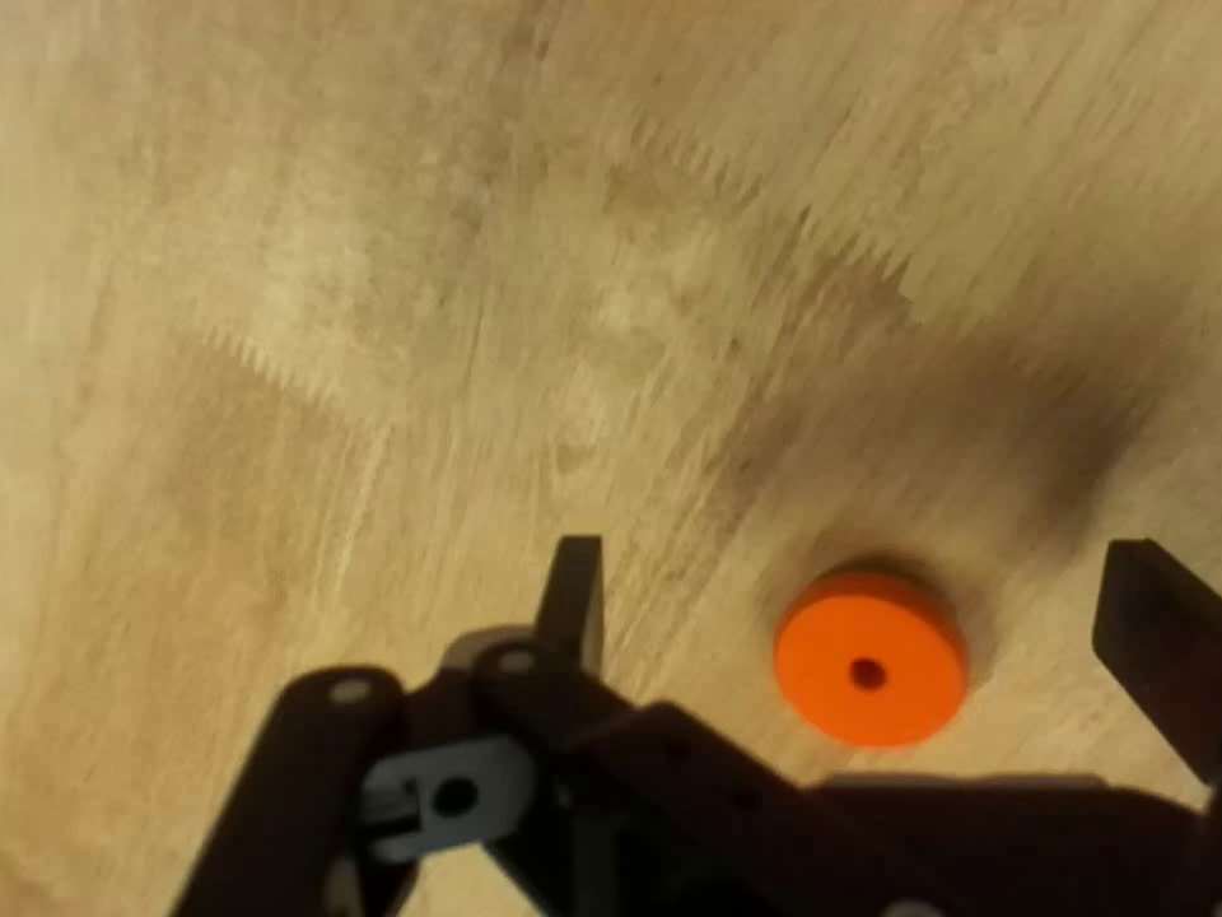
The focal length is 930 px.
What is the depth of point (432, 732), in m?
0.110
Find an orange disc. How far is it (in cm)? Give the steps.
Location: (871, 647)
Endpoints: (775, 658), (965, 658)
Size in pixels = 965 − 775 = 190 px
Actual size ≈ 3.6 cm
Depth = focal length × actual size / size in pixels = 930 × 3.6 / 190 = 17.6 cm
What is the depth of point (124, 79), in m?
0.181
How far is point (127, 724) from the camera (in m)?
0.253
